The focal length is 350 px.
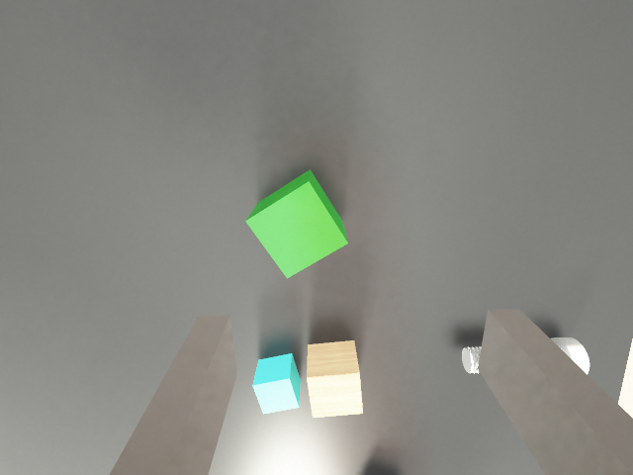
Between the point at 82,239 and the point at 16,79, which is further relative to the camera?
the point at 82,239

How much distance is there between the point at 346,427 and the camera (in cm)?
31.4

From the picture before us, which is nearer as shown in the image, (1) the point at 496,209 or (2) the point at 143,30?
(2) the point at 143,30

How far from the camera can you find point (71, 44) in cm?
21.0

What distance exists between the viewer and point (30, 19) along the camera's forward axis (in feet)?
0.675

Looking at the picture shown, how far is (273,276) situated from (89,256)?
0.137 m

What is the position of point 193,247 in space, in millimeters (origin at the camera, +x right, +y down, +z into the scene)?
(-91, 8, 255)

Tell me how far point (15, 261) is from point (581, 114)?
0.411 meters

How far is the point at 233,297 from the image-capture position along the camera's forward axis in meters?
0.269

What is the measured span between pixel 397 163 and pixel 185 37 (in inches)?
6.06

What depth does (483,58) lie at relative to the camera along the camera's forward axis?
0.213 m

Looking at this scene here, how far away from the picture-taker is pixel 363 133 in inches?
8.97

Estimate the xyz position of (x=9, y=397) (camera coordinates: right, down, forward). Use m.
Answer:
(-0.269, 0.140, 0.302)

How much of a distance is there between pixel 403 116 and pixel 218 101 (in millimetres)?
120

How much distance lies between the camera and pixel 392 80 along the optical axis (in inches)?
8.55

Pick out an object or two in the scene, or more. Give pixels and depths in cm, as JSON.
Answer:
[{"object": "cube", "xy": [298, 225], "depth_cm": 20.3}]

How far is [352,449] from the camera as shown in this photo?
32.4 cm

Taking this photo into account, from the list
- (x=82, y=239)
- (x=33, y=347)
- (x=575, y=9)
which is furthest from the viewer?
(x=33, y=347)
